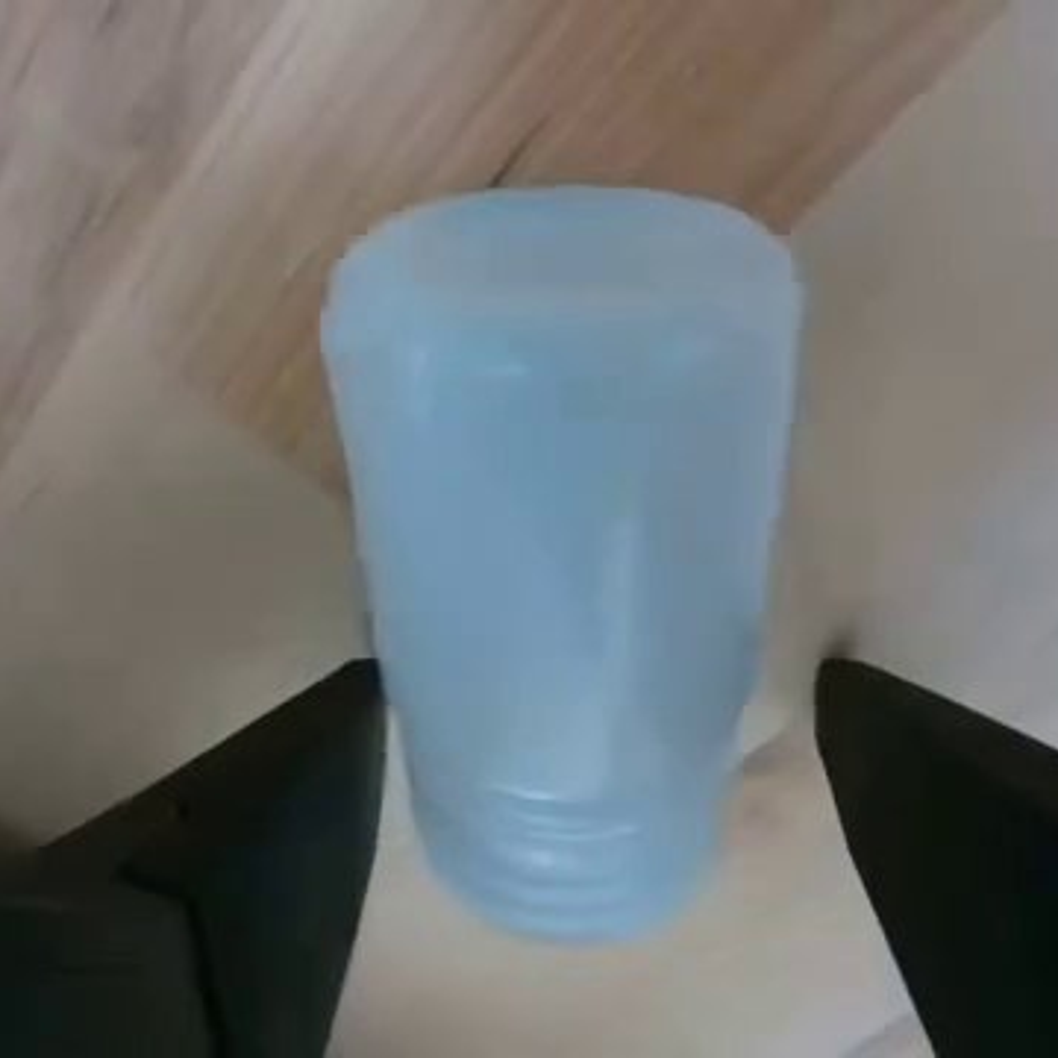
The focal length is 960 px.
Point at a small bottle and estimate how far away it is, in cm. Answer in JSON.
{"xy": [562, 321], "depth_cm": 7.9}
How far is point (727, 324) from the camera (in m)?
0.081
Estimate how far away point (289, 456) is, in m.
0.104
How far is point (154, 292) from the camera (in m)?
0.095
